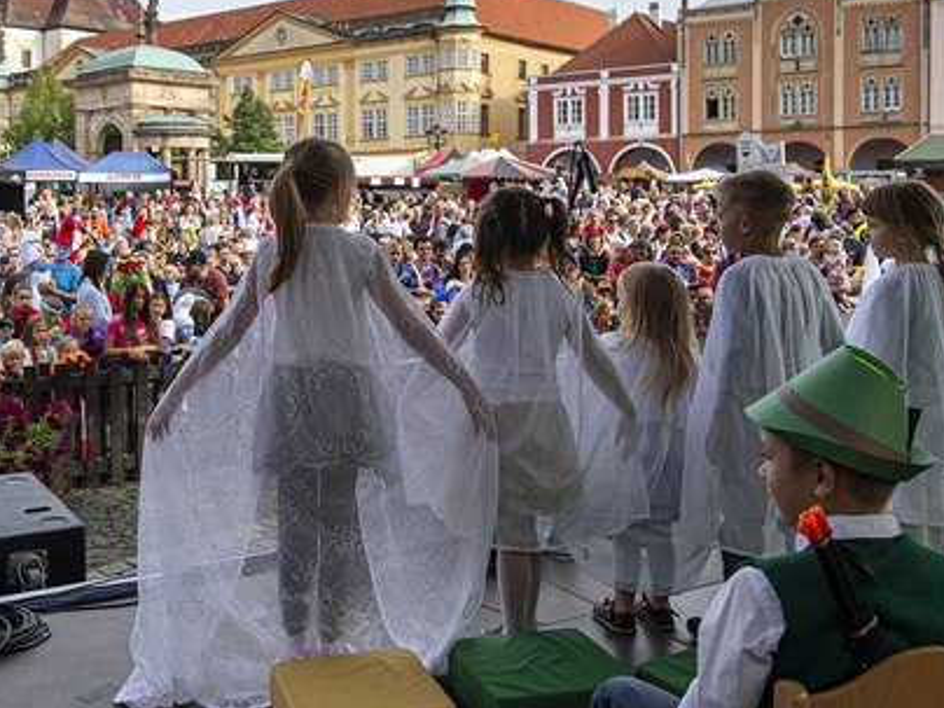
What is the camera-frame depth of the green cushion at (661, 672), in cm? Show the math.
Edge pixels: (634, 672), (696, 672)
Physical size across the line of sight ≈ 21.2 cm
Size in pixels = 696 − 634 = 62 px
Focal length ≈ 1090 px
Distance = focal length × physical size ÷ size in pixels = 1090 × 21.2 ÷ 62 = 372.7 cm
